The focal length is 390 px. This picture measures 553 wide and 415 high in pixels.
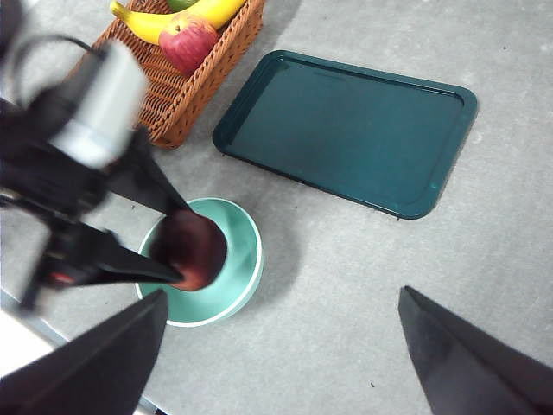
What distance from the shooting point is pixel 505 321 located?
1.038ft

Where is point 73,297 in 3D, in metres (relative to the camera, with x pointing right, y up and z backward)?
(-0.228, -0.099, -0.425)

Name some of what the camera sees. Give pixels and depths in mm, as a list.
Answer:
- plum [191,248]: 302 mm
- dark teal tray [346,129]: 434 mm
- bowl [242,259]: 384 mm

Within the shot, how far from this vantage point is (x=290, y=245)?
392 millimetres

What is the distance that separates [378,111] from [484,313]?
23.2 centimetres

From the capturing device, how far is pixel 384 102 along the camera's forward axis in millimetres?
437

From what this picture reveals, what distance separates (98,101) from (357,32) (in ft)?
1.282

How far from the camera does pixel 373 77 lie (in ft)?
1.490

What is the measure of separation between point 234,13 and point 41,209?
387mm

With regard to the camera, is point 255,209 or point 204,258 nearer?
point 204,258

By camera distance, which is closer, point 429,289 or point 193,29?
point 429,289

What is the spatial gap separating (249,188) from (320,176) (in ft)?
0.268

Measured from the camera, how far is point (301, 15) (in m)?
0.541

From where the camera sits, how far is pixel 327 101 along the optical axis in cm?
45.8

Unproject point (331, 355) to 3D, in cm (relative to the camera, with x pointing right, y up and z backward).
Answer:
(4.1, -12.9, -33.6)

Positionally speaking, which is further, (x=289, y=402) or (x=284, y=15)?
(x=284, y=15)

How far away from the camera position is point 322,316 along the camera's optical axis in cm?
35.3

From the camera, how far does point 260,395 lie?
1.101ft
